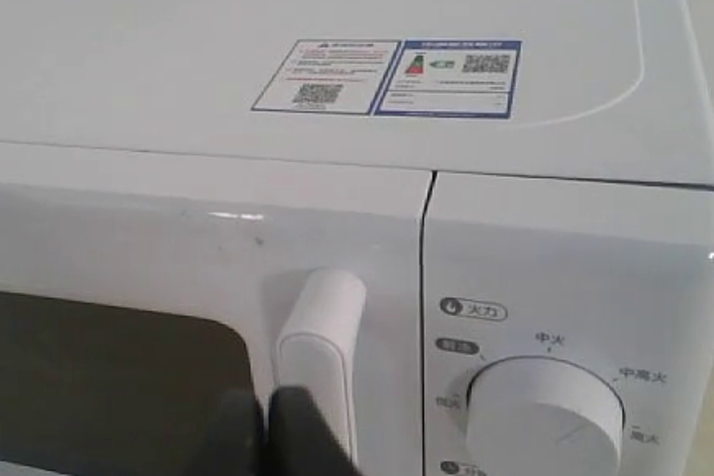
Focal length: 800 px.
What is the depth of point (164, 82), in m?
0.345
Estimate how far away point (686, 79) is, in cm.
28.7
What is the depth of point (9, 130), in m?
0.325
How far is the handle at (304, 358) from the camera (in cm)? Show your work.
Real size ≈ 2.3 cm
Edge pixels: (276, 356), (353, 362)
Apparent size = √((353 - 276)² + (362 - 356)²) = 77 px
Distance = focal length × real size / apparent size = 800 × 2.3 / 77 = 23.9 cm
